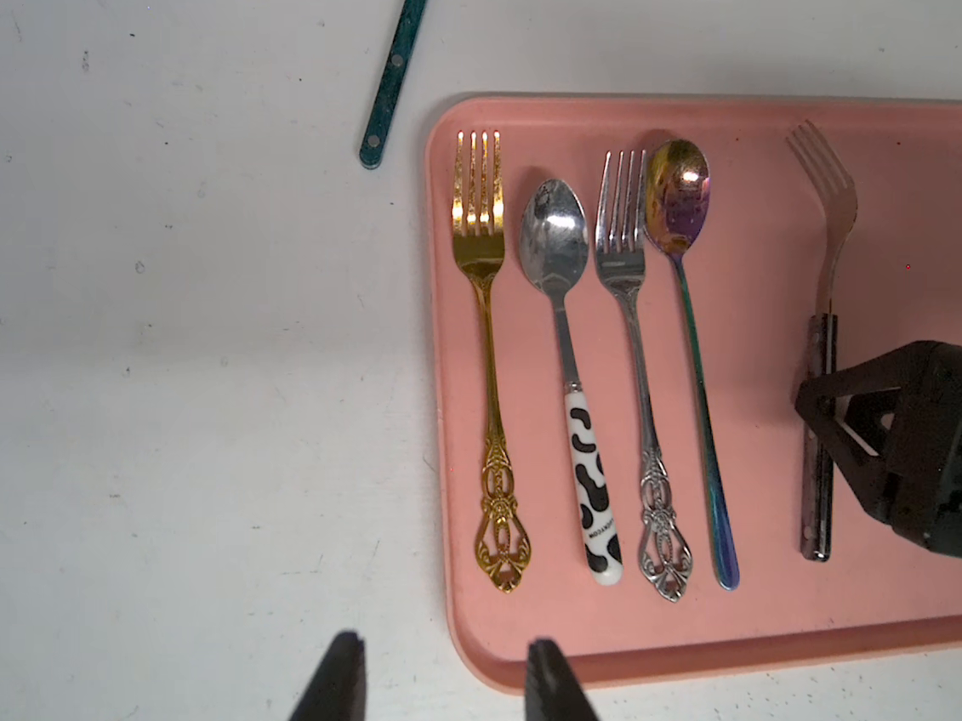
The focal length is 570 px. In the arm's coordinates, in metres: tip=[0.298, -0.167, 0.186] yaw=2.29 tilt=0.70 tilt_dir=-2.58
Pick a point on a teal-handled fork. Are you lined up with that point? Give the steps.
Teal-handled fork: at (406, 30)
Going straight down, the gripper lands at: (402, 542)
Offset right in the picture ≈ -0.002 m
Offset up in the picture ≈ 0.249 m
Picture right, in the arm's axes = (cos(yaw), sin(yaw)) = (cos(2.29), sin(2.29)) = (-0.659, 0.752)
Picture up, in the arm's axes = (-sin(yaw), cos(yaw)) = (-0.752, -0.659)
Move = offset right × picture right + offset up × picture up = -0.002 × (-0.659, 0.752) + 0.249 × (-0.752, -0.659) = (-0.186, -0.166) m
New position = tip + move = (0.298, -0.167) + (-0.186, -0.166) = (0.112, -0.333) m
Distance to move = √((-0.186)² + (-0.166)²) = 0.249 m
Lined up (within 0.02 m)? 0.249 ≥ 0.02, so no
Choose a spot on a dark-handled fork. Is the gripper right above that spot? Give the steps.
Dark-handled fork: at (838, 215)
Going straight down, the gripper lands at: (402, 542)
Offset right in the picture ≈ 0.244 m
Offset up in the picture ≈ 0.161 m
Picture right, in the arm's axes = (cos(yaw), sin(yaw)) = (cos(2.29), sin(2.29)) = (-0.659, 0.752)
Picture up, in the arm's axes = (-sin(yaw), cos(yaw)) = (-0.752, -0.659)
Move = offset right × picture right + offset up × picture up = 0.244 × (-0.659, 0.752) + 0.161 × (-0.752, -0.659) = (-0.282, 0.077) m
New position = tip + move = (0.298, -0.167) + (-0.282, 0.077) = (0.016, -0.090) m
Distance to move = √((-0.282)² + 0.077²) = 0.292 m
Lined up (within 0.02 m)? 0.292 ≥ 0.02, so no
